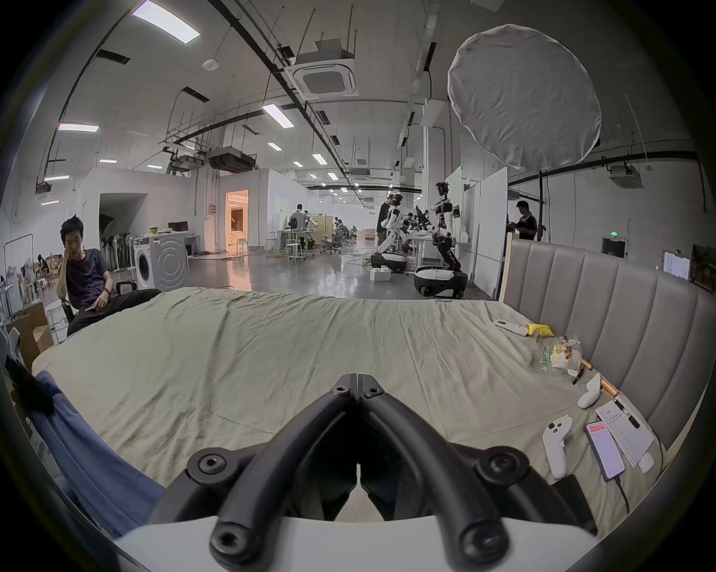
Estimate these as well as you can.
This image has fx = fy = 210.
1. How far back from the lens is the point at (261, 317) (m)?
0.749 metres
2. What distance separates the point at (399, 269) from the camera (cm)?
401.7 centimetres
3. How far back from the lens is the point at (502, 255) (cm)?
221.2 centimetres
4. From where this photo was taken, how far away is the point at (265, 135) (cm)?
571.1 centimetres
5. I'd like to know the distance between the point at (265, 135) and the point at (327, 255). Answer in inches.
195.6 inches
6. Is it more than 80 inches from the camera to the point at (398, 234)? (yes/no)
Yes
